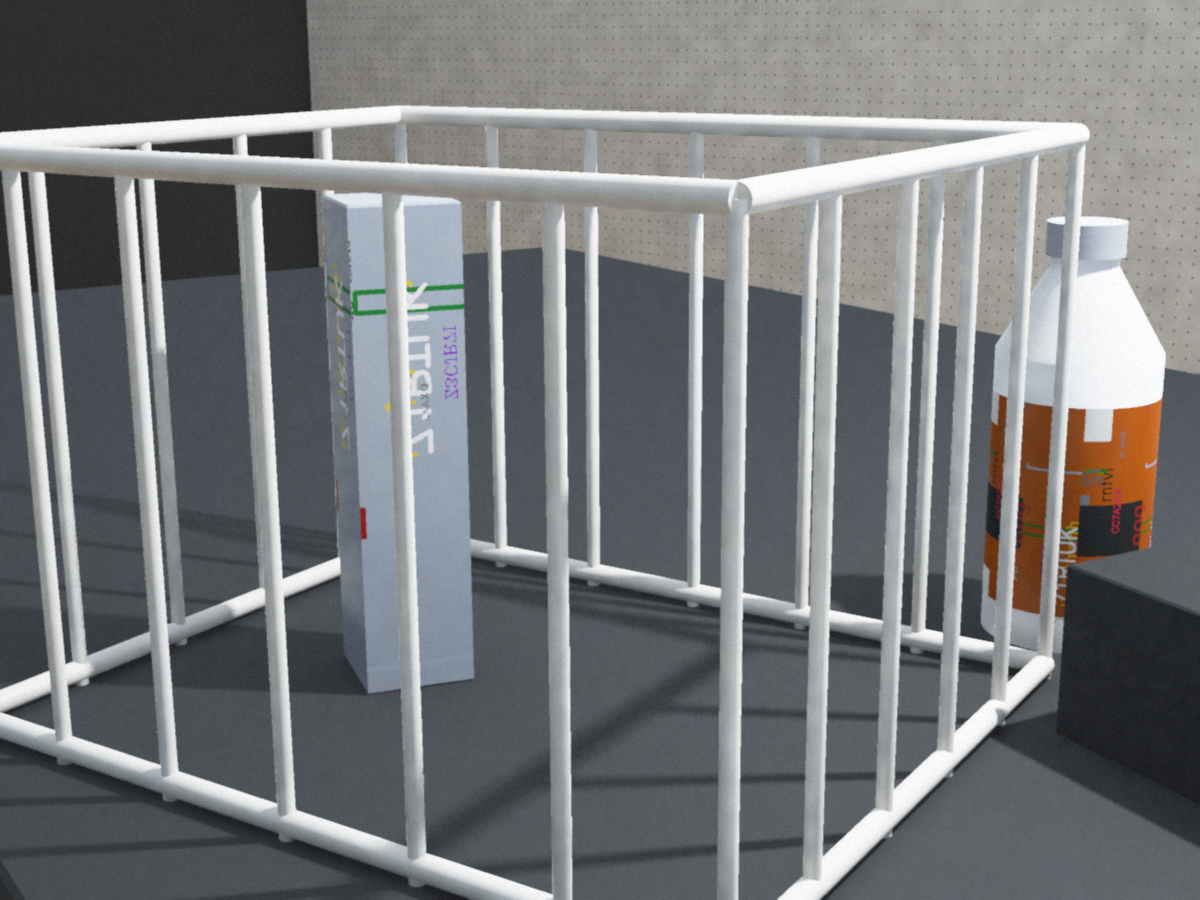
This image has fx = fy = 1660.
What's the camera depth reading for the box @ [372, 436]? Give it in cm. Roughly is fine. ~59 cm.
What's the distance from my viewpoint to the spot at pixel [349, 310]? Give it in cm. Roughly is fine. ~58 cm.
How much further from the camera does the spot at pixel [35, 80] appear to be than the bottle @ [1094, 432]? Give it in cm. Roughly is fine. ~321 cm.
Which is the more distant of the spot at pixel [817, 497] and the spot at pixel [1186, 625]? The spot at pixel [1186, 625].
